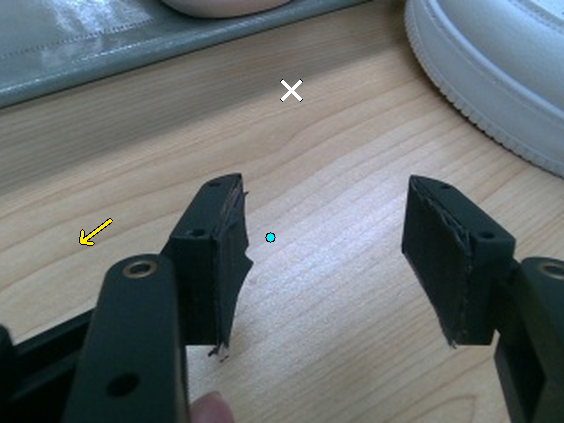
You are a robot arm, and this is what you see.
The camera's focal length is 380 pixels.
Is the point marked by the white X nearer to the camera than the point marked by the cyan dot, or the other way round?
The point marked by the cyan dot.

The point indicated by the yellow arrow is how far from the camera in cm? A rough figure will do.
Approximately 14cm.

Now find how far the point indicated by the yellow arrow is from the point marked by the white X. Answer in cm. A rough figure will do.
Approximately 12cm.

